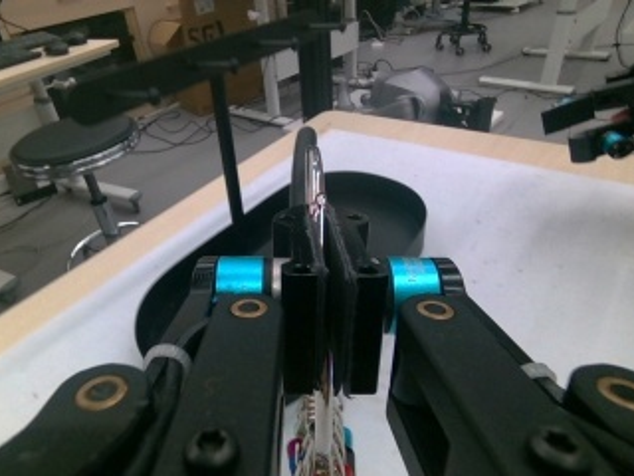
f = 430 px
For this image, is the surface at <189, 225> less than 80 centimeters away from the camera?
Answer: yep
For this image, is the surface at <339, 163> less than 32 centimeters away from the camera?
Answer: nope
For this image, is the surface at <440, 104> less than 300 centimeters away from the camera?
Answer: yep
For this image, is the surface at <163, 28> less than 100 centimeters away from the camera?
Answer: nope
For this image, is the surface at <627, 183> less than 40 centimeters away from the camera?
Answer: nope
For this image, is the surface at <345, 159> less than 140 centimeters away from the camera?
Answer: yep
